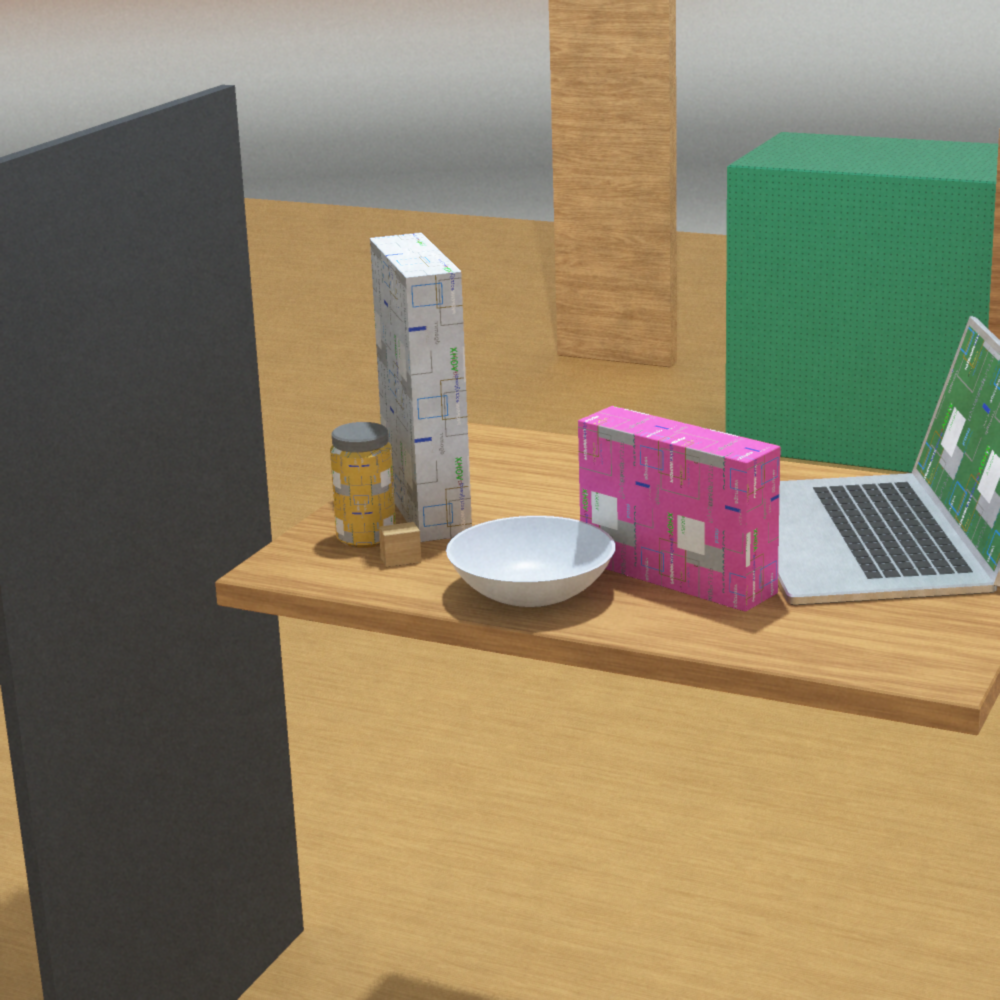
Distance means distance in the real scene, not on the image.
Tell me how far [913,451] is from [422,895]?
81.18 inches

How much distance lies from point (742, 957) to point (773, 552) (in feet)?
3.599

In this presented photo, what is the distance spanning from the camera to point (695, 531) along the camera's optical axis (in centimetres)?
209.4

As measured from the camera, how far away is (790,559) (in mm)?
2173

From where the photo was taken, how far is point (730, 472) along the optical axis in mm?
2040

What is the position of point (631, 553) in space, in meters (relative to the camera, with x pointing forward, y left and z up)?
(2.163, -0.139, -0.056)

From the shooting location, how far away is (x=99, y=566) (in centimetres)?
250.0

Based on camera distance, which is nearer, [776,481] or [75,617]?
[776,481]

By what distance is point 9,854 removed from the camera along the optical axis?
334.3 centimetres

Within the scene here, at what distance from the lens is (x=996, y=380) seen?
7.259 ft

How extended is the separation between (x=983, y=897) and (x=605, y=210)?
9.225 ft

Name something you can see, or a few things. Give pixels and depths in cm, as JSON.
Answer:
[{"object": "laptop", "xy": [908, 514], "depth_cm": 227.6}, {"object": "jar", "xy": [362, 483], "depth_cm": 224.0}]

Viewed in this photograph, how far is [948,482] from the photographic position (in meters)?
2.279

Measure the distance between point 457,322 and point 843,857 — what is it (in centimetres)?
141.7

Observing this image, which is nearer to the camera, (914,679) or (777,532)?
(914,679)

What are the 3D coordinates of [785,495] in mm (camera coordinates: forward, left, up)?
(2345, -327, 5)

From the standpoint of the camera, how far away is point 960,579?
2.110 metres

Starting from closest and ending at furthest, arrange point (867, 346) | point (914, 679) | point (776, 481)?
point (914, 679) < point (776, 481) < point (867, 346)
